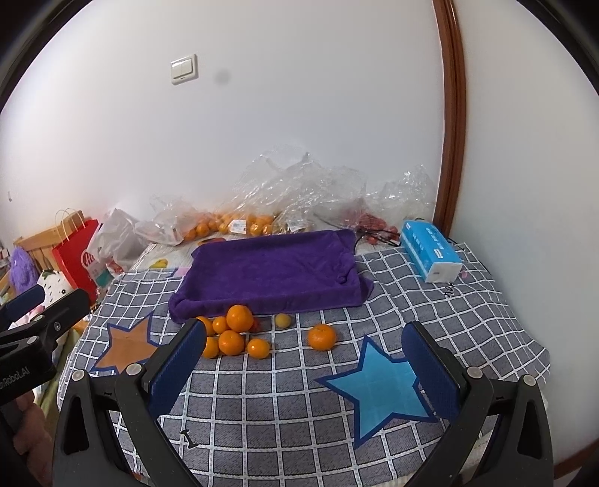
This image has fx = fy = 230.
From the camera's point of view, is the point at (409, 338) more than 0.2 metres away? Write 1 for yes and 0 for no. 0
